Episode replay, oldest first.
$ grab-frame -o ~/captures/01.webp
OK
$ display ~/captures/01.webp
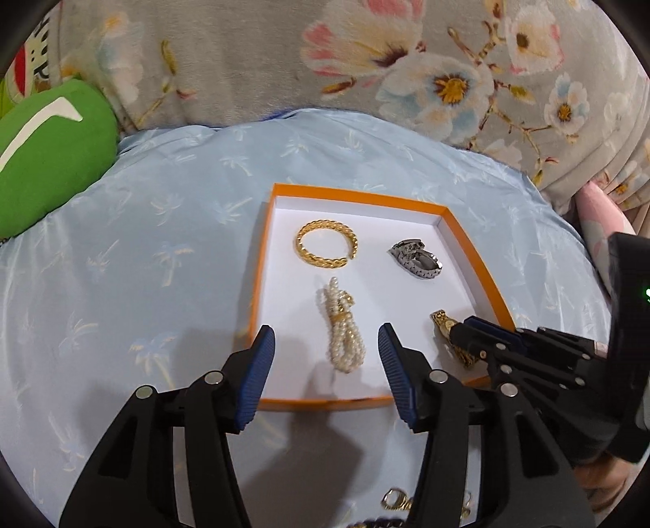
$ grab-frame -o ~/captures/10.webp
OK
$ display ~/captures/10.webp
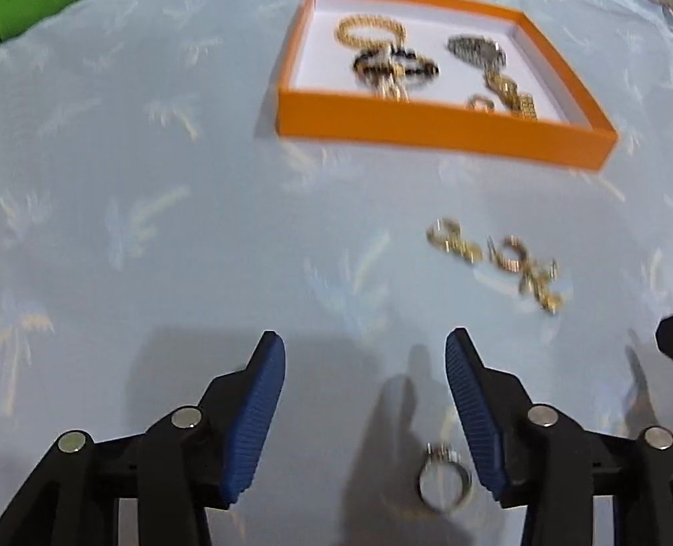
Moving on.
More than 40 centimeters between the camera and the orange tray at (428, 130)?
No

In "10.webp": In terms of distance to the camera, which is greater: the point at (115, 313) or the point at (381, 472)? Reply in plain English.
It's the point at (115, 313).

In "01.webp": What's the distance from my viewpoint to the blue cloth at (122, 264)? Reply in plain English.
17.6 centimeters.

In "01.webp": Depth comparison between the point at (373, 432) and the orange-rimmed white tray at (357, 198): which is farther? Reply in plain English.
The orange-rimmed white tray at (357, 198) is farther.

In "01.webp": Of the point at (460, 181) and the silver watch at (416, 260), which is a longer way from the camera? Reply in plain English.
My answer is the point at (460, 181).

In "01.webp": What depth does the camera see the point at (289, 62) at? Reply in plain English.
Depth: 29.1 centimeters.

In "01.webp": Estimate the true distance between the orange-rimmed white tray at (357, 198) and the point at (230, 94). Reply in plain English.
Around 29.1 centimeters, point to point.

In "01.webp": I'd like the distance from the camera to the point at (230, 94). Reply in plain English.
32.2 centimeters or so.

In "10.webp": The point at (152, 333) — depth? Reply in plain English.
The point at (152, 333) sits about 14.7 centimeters away.

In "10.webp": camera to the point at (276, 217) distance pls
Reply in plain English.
I'd say 18.4 centimeters.

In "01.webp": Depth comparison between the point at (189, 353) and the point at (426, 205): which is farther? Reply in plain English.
The point at (426, 205), I'd say.

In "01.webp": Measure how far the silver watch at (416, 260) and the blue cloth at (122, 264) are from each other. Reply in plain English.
That's roughly 28.4 centimeters.

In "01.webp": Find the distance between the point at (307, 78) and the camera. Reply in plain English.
It's about 31.9 centimeters away.

